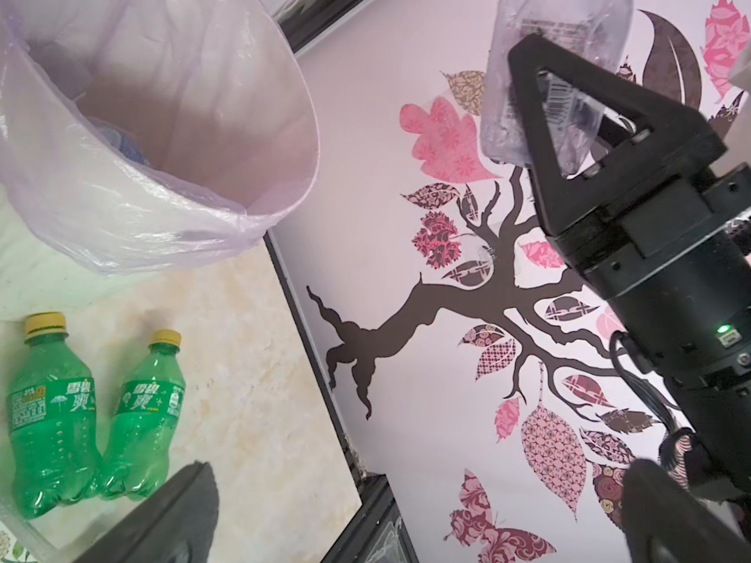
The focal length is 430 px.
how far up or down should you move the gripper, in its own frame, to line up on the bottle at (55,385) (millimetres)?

down by 187 mm

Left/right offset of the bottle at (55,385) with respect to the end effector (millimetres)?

left by 314 mm

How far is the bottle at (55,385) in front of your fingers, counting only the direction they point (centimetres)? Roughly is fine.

23 cm

